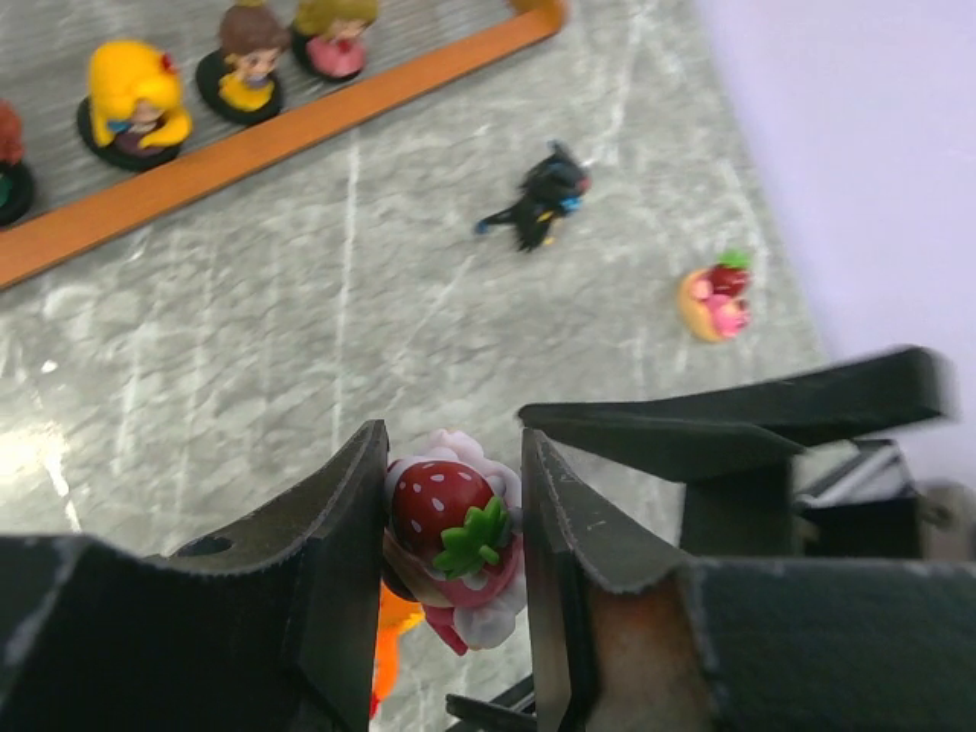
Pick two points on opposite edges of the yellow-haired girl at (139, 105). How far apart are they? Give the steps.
True size: about 4.5 cm
Endpoints: (89, 95), (190, 117)
Size in pixels = sqrt((190 - 89)^2 + (117 - 95)^2) = 103 px
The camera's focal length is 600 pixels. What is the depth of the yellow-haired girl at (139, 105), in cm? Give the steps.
Distance from the camera = focal length * true size / size in pixels = 600 * 4.5 / 103 = 26.2 cm
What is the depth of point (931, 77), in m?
0.486
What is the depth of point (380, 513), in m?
0.090
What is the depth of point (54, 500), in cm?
27.4
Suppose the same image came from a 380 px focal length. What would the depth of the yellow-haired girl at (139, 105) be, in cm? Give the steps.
Distance from the camera = focal length * true size / size in pixels = 380 * 4.5 / 103 = 16.6 cm
